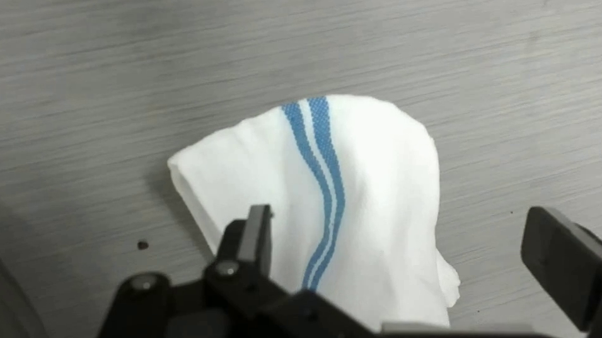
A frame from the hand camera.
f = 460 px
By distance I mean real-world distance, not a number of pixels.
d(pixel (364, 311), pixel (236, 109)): 13.5 centimeters
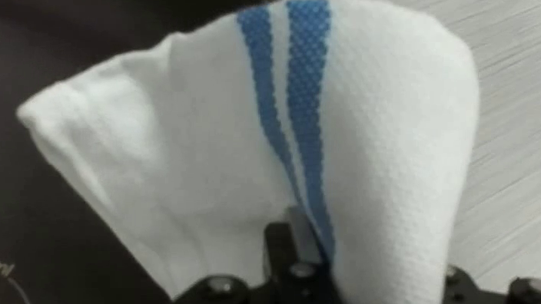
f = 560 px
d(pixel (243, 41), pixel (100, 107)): 5.1 centimeters
